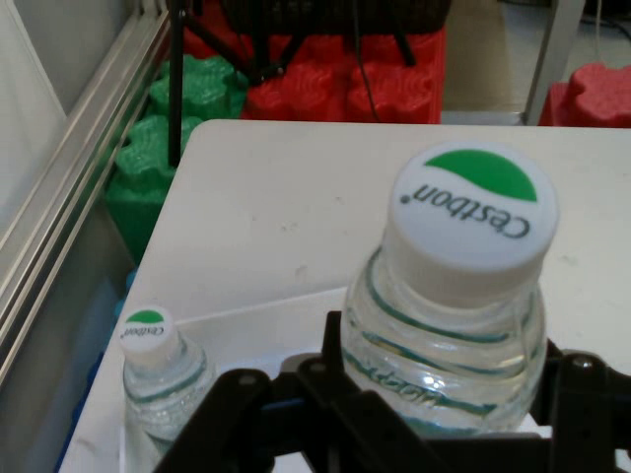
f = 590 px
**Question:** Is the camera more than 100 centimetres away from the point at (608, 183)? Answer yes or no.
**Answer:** no

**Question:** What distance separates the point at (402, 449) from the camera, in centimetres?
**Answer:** approximately 9.9 centimetres

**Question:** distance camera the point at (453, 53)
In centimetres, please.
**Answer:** approximately 173.7 centimetres

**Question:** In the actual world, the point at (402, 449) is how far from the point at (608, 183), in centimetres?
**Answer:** approximately 63.1 centimetres

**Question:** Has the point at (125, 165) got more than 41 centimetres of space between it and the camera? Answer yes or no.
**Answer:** yes

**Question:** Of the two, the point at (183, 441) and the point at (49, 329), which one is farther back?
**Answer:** the point at (49, 329)

